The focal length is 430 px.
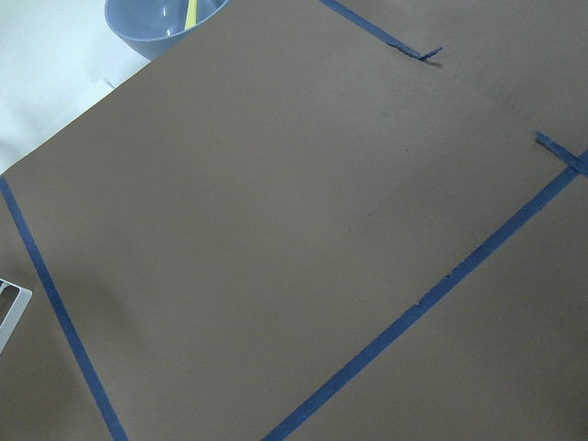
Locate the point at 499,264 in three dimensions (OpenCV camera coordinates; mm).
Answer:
(149, 30, 311)

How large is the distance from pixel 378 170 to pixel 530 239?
5.03 inches

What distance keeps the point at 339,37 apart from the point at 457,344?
31.8cm

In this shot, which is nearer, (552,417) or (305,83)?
(552,417)

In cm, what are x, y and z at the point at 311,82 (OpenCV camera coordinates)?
(1.7, -13.9, 42.3)

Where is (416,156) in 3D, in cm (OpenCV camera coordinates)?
(10.4, -5.6, 36.3)

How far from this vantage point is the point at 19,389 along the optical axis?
358mm

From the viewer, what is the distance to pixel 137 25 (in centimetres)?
57.6

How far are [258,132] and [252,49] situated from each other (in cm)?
11.2

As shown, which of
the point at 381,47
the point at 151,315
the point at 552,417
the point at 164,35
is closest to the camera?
the point at 552,417

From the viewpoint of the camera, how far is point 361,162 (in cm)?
37.3

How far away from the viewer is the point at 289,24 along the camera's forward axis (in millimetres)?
463

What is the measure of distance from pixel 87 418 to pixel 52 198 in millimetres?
223

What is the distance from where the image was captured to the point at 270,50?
454 millimetres

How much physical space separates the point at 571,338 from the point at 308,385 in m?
0.179

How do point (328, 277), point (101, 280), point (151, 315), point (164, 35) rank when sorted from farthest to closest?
1. point (164, 35)
2. point (101, 280)
3. point (151, 315)
4. point (328, 277)

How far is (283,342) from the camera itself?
32.4 centimetres

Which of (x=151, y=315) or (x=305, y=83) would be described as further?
(x=305, y=83)

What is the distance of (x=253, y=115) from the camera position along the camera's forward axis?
0.423 m

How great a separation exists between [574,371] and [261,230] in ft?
0.807

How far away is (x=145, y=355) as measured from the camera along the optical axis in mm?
345

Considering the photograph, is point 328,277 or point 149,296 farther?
point 149,296

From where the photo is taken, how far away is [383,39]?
42.3 cm
